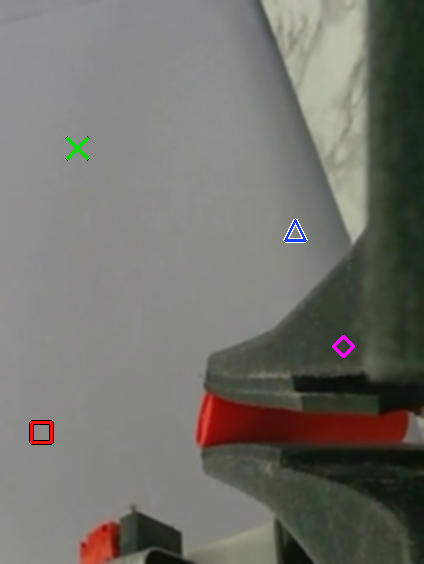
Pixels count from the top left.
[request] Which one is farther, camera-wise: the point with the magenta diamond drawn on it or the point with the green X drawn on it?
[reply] The point with the green X drawn on it.
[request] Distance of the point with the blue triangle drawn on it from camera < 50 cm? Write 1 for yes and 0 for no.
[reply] 0
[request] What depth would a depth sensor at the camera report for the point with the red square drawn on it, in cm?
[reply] 71.5 cm.
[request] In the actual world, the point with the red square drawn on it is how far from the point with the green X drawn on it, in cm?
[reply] 30.2 cm.
